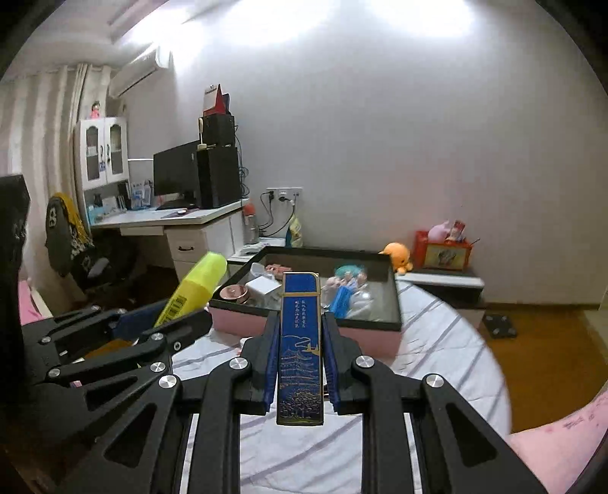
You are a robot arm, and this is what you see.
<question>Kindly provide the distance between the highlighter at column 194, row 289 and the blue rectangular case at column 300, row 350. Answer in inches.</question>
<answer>approximately 3.4 in</answer>
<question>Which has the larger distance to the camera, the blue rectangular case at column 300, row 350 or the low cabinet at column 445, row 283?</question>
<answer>the low cabinet</answer>
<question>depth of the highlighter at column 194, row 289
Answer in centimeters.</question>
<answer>approximately 14.3 cm</answer>
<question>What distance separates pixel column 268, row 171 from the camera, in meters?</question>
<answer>approximately 1.446 m</answer>
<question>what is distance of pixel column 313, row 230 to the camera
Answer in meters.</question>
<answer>approximately 1.519 m</answer>
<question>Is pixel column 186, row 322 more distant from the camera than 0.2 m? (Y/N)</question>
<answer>N</answer>
